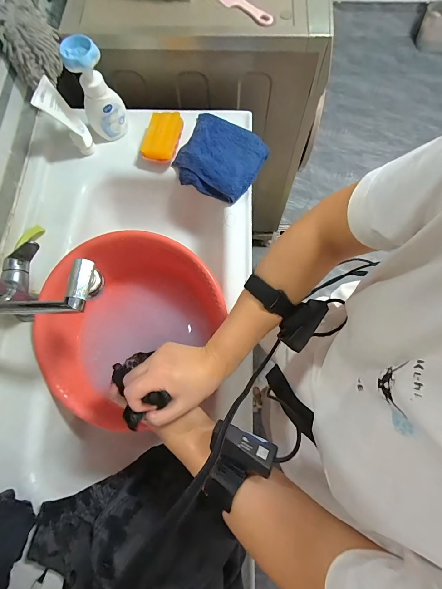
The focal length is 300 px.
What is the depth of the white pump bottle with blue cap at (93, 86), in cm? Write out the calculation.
Edge pixels: (71, 35), (117, 140)
Real span ≈ 24.6 cm
Span in the image = √((117 - 71)² + (140 - 35)²) = 115 px
Depth = focal length × real span / span in the image = 300 × 24.6 / 115 = 64.2 cm
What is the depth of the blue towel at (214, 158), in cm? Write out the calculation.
Edge pixels: (180, 148), (253, 184)
Real span ≈ 18.6 cm
Span in the image = √((253 - 180)² + (184 - 148)²) = 81 px
Depth = focal length × real span / span in the image = 300 × 18.6 / 81 = 68.9 cm
